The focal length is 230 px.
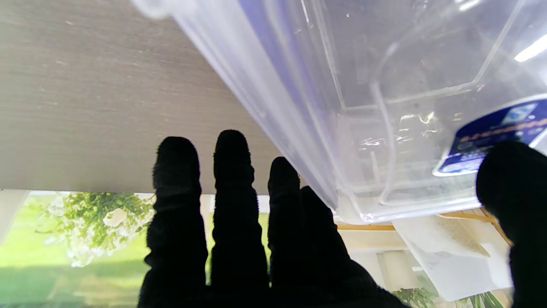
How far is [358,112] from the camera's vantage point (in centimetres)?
15.8

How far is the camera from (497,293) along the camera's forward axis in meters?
0.461

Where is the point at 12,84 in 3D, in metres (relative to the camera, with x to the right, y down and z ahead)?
(-0.182, -0.045, 0.155)

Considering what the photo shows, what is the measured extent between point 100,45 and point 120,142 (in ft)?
0.421

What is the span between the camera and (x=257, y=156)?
11.17 inches

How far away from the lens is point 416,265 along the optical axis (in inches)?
18.38

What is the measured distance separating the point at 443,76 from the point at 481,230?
0.590 m

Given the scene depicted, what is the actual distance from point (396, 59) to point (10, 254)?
0.538 meters

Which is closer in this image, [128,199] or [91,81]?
[91,81]

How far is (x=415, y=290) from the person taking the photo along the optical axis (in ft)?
1.439

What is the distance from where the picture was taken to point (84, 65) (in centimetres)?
14.4

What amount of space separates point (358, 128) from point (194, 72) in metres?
0.120

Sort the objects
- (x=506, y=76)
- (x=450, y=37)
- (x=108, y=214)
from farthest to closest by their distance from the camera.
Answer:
(x=108, y=214)
(x=506, y=76)
(x=450, y=37)

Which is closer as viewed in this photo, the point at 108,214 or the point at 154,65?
the point at 154,65

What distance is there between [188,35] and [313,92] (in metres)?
0.079

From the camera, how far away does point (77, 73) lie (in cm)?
14.9

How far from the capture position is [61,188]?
1.174 ft

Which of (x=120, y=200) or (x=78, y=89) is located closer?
(x=78, y=89)

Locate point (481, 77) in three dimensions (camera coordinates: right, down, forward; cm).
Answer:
(12.2, -4.5, 13.9)

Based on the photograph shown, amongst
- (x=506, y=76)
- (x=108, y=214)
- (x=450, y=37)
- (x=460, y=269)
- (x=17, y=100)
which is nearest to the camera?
(x=450, y=37)

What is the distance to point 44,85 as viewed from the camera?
0.158 meters

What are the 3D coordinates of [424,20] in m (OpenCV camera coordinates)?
(0.070, -0.064, 0.112)

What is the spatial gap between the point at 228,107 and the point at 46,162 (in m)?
0.247
